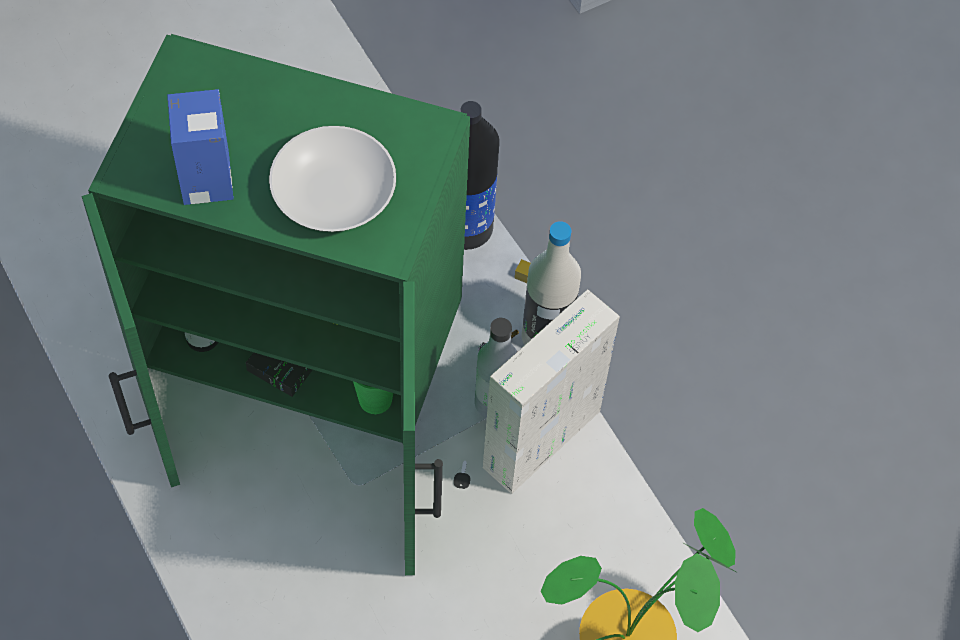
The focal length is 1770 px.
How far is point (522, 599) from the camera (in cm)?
249.0
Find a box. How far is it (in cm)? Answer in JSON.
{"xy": [548, 390], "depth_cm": 236.1}
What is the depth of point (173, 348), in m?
2.65
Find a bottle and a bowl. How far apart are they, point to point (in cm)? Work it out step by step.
Bottle: pixel (550, 282), depth ≈ 250.3 cm
Bowl: pixel (332, 178), depth ≈ 225.1 cm
Offset across the image ≈ 31.5 cm
Depth offset = 250.3 - 225.1 = 25.2 cm
Straight-line distance = sqrt(offset across the image^2 + depth offset^2) = sqrt(31.5^2 + 25.2^2) = 40.3 cm
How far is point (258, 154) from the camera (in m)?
2.27
